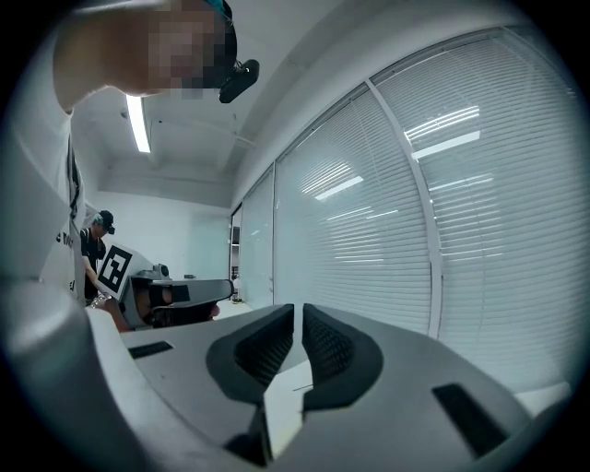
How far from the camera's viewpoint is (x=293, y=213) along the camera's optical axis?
3.473 ft

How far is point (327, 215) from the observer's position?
0.79 m

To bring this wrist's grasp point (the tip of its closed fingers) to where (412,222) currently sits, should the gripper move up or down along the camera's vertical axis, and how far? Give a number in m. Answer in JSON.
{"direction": "up", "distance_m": 0.101}

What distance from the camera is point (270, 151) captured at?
61.79 inches

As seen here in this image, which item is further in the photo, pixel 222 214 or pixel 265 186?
pixel 222 214

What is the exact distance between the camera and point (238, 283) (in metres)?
1.74

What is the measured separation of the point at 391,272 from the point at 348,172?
54.4 centimetres

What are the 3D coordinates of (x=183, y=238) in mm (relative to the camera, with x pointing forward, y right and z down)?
(2368, -2271, 65)

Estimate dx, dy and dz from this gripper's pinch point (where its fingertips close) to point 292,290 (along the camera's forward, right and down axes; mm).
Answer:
(850, -20, 347)

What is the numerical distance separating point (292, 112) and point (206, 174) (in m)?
2.65

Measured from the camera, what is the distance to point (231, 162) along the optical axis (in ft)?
9.46

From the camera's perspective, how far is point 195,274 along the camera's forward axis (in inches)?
92.63

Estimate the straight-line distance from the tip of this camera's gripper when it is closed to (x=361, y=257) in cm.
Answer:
58.2

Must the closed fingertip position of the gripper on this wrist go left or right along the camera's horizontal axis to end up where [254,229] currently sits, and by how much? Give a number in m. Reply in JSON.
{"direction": "left", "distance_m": 0.499}

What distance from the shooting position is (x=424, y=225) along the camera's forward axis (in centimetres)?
40.6

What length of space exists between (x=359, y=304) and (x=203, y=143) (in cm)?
343.6

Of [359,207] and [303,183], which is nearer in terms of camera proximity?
[359,207]

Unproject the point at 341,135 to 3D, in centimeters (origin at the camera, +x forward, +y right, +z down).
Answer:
(75.8, 28.8, -63.4)

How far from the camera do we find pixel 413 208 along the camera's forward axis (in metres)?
0.44

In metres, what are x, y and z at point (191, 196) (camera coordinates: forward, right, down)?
(2.592, -2.318, -0.845)

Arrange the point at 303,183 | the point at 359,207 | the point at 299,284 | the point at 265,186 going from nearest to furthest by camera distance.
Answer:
the point at 359,207 < the point at 299,284 < the point at 303,183 < the point at 265,186

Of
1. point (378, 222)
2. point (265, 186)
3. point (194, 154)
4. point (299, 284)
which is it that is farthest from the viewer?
point (194, 154)

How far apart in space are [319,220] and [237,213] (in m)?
2.49

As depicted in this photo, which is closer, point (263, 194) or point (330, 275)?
point (330, 275)

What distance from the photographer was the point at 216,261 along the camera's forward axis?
2.64 metres

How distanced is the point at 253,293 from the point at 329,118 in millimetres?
1868

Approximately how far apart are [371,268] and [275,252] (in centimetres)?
83.2
